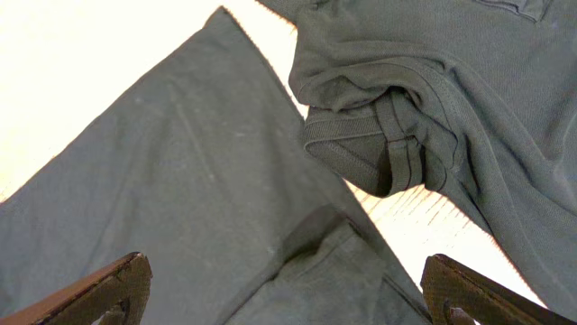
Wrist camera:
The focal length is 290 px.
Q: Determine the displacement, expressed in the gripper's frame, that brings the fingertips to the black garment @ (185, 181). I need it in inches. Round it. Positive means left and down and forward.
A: [4, 2, 6]
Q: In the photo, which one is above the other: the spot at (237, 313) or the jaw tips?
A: The jaw tips
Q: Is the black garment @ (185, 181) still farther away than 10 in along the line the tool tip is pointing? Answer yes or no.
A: No
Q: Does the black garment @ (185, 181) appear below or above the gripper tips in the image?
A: Above
